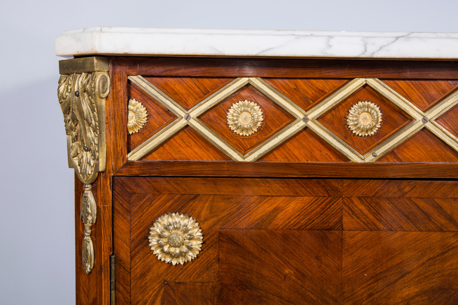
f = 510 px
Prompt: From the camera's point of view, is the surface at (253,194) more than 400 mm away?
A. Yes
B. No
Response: A

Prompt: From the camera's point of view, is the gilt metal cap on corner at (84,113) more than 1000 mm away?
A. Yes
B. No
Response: B

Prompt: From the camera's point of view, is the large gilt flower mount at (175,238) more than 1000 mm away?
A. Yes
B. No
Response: B

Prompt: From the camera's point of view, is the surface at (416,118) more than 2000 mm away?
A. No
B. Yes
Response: A

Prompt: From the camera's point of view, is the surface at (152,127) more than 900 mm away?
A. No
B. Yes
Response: A

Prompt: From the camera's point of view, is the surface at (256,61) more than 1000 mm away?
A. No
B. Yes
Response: A

